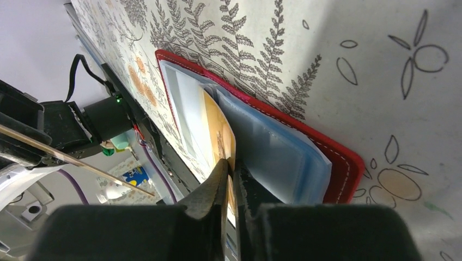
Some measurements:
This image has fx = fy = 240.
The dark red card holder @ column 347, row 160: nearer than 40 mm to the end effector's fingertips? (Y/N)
N

